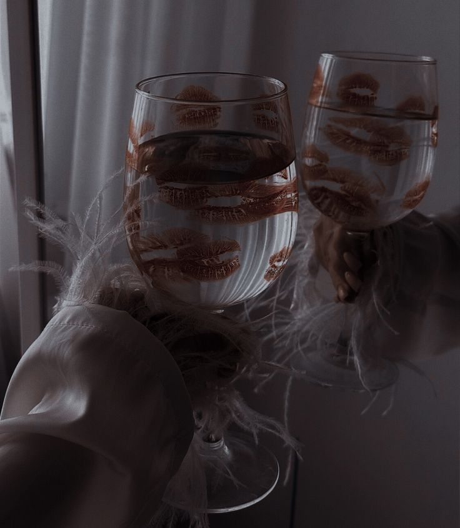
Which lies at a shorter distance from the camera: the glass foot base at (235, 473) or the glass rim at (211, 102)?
glass rim
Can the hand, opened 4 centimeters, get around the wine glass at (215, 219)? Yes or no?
no
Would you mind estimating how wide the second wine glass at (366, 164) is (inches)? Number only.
2.9
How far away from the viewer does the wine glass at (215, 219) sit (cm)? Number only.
41.0
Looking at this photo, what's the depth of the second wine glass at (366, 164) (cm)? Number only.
54.5
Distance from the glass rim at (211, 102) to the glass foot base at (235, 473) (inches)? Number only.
8.4
